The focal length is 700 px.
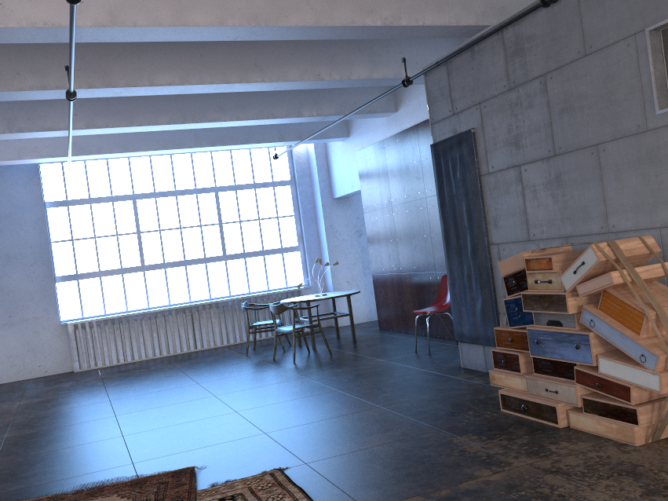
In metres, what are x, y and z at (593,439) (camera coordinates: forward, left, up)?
(4.61, -1.73, -1.26)

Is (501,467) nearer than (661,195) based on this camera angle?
Yes

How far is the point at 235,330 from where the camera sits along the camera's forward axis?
42.6 feet

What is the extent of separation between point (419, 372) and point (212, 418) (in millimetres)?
2368

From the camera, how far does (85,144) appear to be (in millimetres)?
10910

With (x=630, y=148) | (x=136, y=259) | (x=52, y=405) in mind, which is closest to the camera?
(x=630, y=148)

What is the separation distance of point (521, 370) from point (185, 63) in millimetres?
4757

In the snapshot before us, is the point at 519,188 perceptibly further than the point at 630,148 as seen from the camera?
Yes

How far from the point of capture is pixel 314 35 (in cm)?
642

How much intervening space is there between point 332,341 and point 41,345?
199 inches

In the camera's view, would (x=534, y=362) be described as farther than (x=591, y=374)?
Yes

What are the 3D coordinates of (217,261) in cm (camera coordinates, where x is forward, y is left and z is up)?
(1328, 221, -20)

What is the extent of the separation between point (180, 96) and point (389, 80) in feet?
9.65

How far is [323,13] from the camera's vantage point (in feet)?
20.3

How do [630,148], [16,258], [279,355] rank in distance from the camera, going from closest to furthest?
[630,148]
[279,355]
[16,258]

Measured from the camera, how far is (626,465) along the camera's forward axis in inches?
160

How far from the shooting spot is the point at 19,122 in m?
8.78

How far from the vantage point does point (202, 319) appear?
12.8m

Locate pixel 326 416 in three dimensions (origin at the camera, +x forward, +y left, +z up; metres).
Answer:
(6.28, 0.07, -1.50)

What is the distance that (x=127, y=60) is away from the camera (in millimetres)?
7343

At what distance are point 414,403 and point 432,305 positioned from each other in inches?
125

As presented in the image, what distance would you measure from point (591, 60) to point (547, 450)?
296 cm

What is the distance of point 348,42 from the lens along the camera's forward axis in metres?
8.26
